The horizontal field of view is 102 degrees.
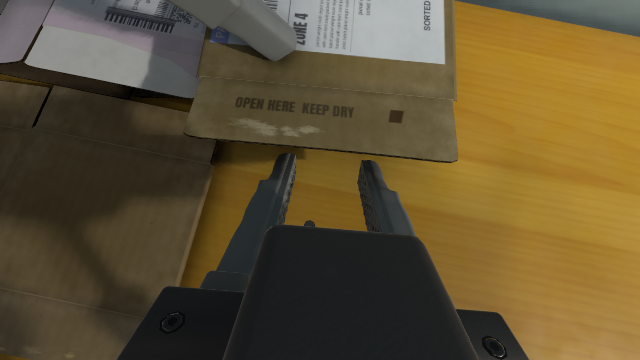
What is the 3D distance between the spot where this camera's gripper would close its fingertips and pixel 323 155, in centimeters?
4.9

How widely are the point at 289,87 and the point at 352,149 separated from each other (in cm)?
4.8

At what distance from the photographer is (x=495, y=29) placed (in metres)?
0.25

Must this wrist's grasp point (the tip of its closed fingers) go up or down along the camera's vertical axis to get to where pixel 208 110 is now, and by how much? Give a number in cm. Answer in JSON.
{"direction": "up", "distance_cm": 2.7}

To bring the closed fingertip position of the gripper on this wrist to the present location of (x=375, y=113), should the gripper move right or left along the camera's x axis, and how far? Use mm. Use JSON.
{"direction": "right", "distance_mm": 24}

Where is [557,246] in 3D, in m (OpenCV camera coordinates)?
(0.188, 0.053, 0.206)

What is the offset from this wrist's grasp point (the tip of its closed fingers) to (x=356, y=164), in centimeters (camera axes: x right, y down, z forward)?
(2.5, -0.5, 4.6)

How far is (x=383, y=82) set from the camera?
14.0 cm

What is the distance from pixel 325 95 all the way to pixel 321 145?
0.099ft

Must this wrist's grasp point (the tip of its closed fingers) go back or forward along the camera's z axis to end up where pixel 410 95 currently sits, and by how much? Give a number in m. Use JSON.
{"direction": "back", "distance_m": 0.029}

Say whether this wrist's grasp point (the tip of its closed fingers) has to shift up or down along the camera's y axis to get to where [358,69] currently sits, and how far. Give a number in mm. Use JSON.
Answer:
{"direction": "up", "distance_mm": 53}

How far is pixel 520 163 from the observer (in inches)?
8.64

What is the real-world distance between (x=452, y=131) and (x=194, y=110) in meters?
0.13

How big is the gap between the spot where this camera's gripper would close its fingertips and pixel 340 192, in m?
0.05

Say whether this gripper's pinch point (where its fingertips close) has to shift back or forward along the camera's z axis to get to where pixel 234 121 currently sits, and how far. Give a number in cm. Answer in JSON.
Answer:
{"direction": "back", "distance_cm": 4.1}

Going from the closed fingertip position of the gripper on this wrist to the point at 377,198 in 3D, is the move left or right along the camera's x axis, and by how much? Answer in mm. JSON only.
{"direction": "right", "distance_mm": 23}

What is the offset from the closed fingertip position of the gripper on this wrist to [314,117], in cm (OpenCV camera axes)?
(-0.8, -2.4, -3.8)

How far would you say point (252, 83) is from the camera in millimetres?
138

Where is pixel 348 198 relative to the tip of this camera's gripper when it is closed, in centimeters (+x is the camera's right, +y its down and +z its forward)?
(1.8, 2.2, 4.0)

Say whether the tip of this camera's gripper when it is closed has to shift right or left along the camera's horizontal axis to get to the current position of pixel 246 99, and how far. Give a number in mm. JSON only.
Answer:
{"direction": "left", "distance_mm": 43}
